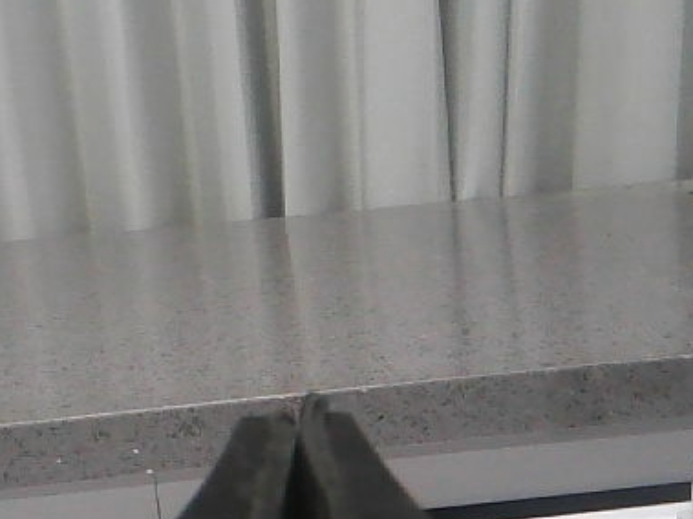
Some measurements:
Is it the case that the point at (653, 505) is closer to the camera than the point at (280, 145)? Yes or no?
Yes
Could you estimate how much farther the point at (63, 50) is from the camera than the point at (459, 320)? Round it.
0.43 metres
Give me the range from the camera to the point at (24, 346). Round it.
0.65 metres
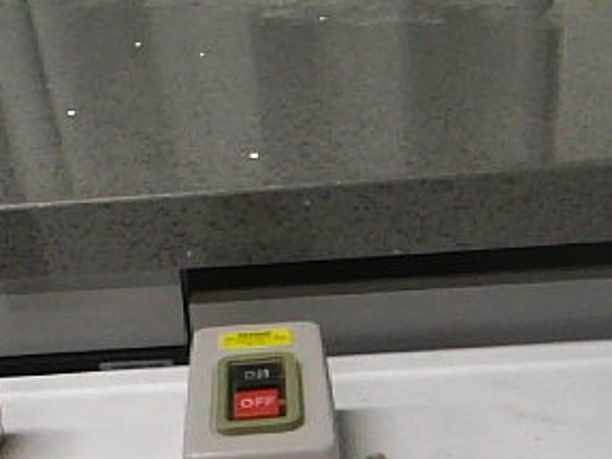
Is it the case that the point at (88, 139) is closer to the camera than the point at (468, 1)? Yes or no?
Yes
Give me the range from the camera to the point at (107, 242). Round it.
0.49 metres
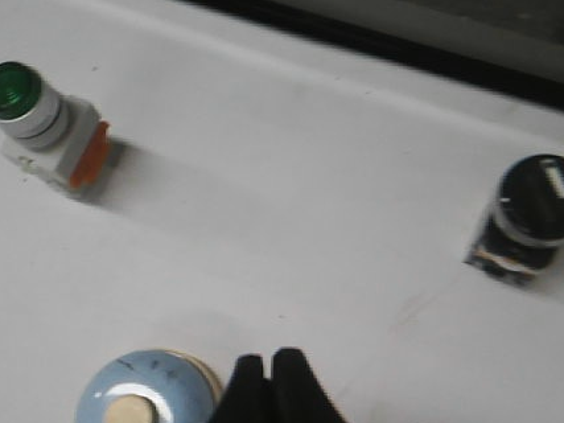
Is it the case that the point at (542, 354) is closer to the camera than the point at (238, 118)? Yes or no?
Yes
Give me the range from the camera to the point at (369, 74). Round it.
0.34 metres
